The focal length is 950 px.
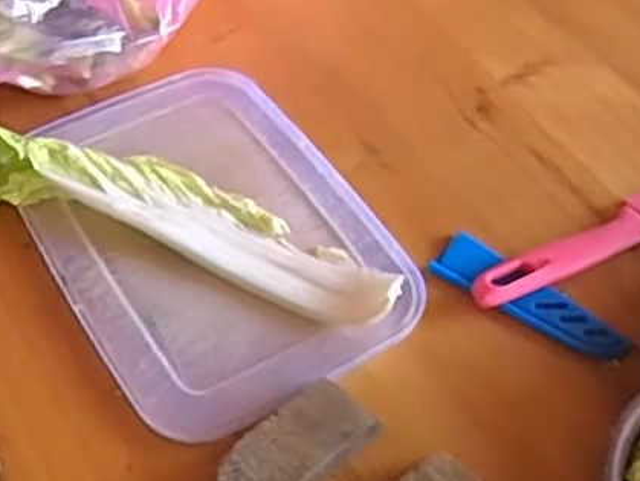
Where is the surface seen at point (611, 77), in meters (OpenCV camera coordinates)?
(0.158, -0.089, 0.516)

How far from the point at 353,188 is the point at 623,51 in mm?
184

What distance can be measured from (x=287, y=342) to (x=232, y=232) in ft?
0.202

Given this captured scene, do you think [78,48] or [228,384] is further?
[78,48]

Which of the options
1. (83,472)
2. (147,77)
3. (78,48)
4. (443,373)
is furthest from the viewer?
(147,77)

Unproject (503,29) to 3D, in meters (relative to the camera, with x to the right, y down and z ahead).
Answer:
(0.104, -0.119, 0.537)

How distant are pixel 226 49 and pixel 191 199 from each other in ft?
0.412

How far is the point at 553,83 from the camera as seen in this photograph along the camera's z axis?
0.510 meters

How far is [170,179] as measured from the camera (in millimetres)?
437

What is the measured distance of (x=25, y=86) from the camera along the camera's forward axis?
46.1 centimetres

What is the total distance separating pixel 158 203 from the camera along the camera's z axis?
1.392 feet

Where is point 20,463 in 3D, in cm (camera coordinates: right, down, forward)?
(-11.4, 8.5, 35.9)

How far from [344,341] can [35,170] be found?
6.56 inches

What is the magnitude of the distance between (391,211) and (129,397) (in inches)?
6.08

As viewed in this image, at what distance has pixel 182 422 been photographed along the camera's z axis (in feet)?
1.210

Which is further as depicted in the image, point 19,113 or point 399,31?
point 399,31

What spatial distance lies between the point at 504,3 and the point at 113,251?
0.281m

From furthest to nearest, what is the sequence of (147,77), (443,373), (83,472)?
(147,77), (443,373), (83,472)

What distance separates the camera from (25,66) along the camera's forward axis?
44.6cm

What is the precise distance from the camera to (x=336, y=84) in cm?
50.7

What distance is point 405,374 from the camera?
393 mm

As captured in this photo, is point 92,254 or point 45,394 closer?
point 45,394

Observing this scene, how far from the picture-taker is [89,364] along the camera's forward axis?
0.386 m
